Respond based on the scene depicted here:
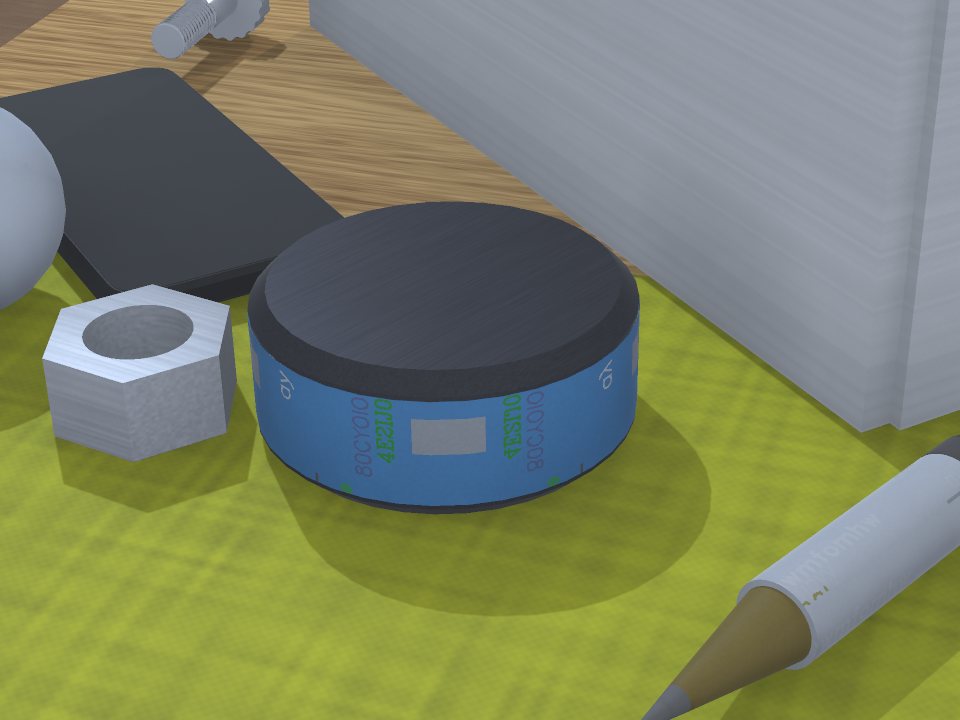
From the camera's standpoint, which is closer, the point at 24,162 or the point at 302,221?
the point at 24,162

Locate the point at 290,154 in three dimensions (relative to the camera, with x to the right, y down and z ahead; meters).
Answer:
(-0.055, -0.059, 0.543)

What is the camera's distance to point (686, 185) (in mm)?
449

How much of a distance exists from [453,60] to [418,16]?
2.3 cm

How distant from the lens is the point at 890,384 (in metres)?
0.409

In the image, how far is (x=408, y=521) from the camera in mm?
389

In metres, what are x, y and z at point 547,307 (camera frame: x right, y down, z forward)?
(0.014, -0.011, 0.395)

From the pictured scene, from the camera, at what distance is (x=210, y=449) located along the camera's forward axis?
0.414 meters

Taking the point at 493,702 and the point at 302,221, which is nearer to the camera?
the point at 493,702

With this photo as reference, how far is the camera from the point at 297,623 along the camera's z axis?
1.184 ft

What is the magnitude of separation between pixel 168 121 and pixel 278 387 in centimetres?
17.8

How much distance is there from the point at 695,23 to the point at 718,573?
131mm

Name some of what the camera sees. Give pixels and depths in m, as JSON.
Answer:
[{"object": "bolt", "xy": [204, 21], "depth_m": 0.594}, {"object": "phone", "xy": [164, 187], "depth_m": 0.506}]

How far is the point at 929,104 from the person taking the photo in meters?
0.375

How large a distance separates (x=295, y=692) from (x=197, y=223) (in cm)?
17.7

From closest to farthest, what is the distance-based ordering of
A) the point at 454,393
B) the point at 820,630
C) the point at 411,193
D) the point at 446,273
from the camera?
the point at 820,630 → the point at 454,393 → the point at 446,273 → the point at 411,193

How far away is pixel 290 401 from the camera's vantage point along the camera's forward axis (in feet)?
1.276

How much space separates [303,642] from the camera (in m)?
0.356
